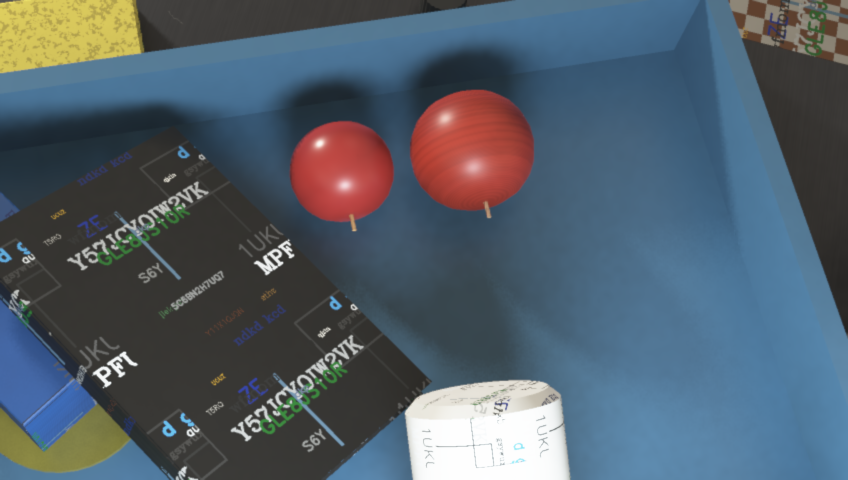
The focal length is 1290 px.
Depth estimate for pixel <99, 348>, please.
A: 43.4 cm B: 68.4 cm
B

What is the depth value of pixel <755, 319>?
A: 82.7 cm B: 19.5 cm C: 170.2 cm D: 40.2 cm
A

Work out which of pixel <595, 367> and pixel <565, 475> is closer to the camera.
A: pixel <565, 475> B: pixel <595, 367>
A

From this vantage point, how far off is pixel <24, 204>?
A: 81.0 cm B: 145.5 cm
A

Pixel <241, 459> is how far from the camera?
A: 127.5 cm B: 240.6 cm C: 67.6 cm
C

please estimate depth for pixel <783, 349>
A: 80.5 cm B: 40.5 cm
A

